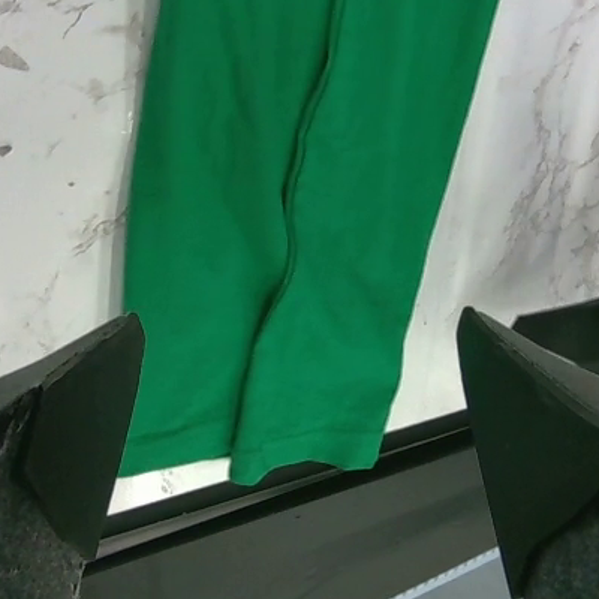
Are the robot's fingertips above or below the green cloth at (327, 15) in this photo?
below

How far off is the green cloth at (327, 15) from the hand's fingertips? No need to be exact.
roughly 17 centimetres

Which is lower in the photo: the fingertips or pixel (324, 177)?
the fingertips

